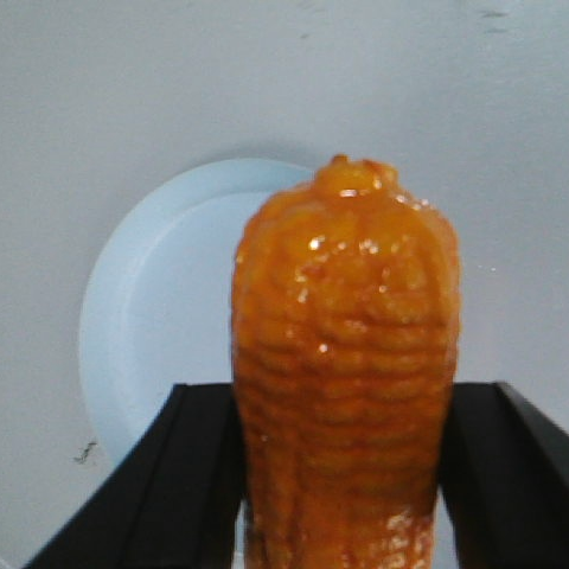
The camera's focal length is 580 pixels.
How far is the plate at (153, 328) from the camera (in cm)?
29.8
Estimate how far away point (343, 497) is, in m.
0.10
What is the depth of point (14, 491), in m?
0.33
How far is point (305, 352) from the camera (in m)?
0.09
